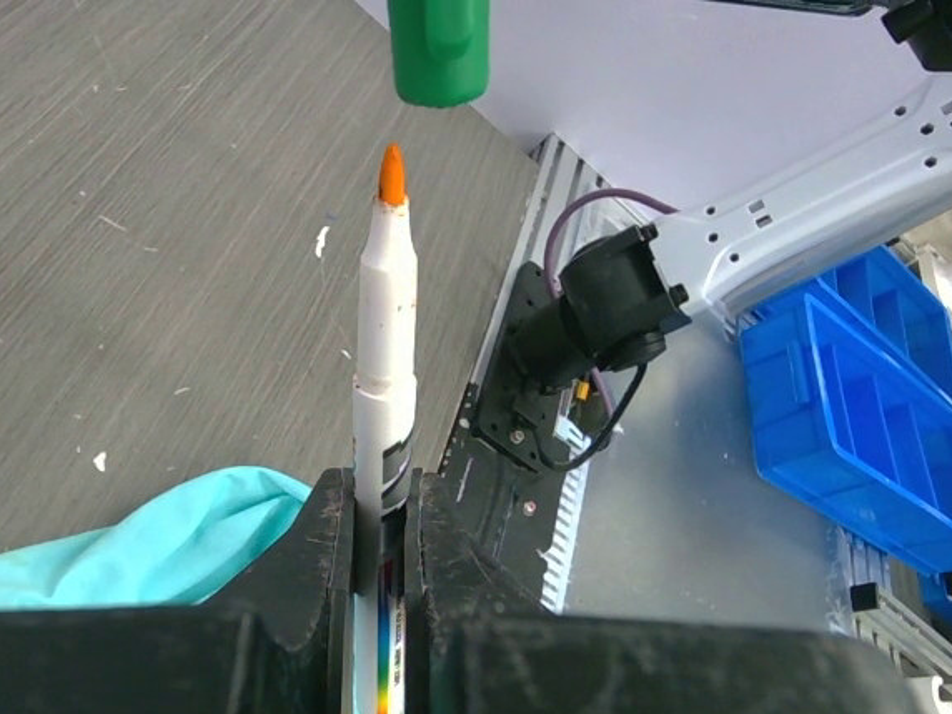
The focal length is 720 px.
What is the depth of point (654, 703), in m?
0.03
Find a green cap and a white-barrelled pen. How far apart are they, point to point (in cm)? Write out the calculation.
Green cap: at (430, 90), depth ≈ 7.9 cm
White-barrelled pen: at (386, 386), depth ≈ 10.7 cm
Offset across the image ≈ 3.3 cm
Depth offset = 10.7 - 7.9 = 2.8 cm
Total distance = √(offset across the image² + depth offset²) = √(3.3² + 2.8²) = 4.3 cm
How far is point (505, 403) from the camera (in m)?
0.56
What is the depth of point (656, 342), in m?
0.49
